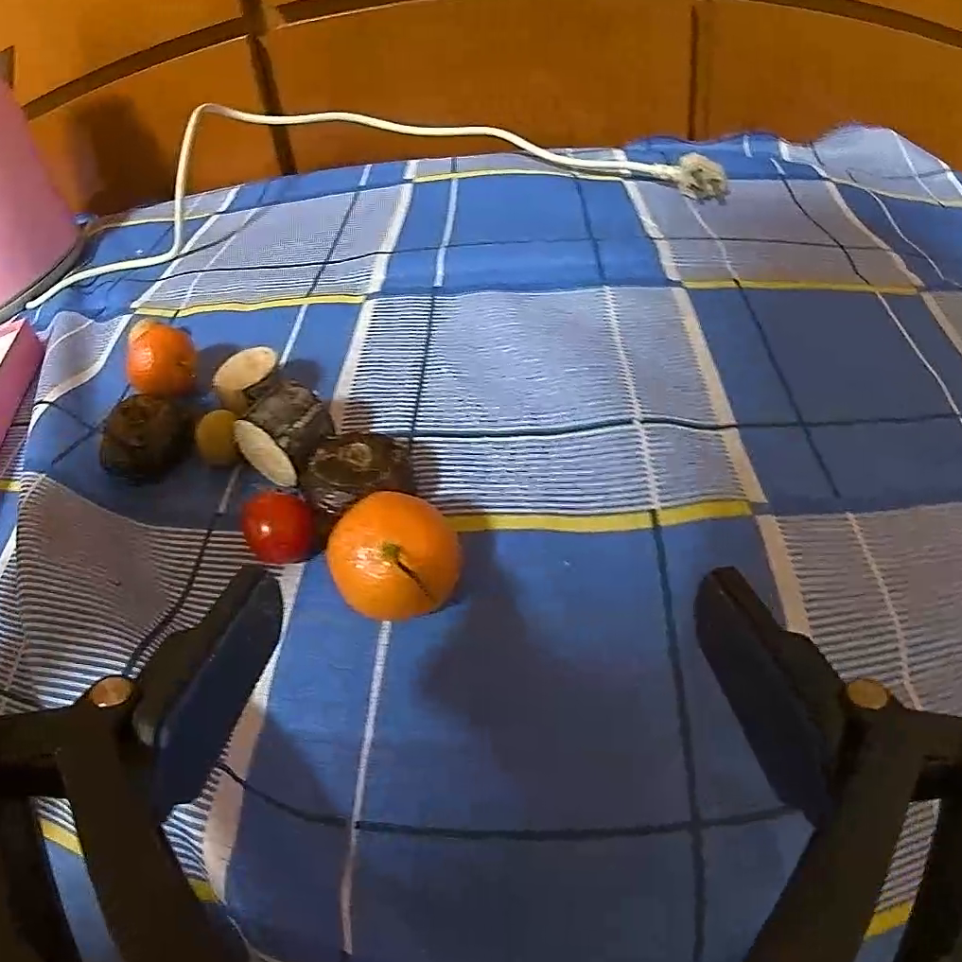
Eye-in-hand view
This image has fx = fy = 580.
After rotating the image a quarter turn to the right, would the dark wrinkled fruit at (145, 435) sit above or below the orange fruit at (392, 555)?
Above.
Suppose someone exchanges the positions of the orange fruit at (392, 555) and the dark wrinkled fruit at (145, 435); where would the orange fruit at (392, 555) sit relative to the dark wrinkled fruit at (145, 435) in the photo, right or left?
Left.
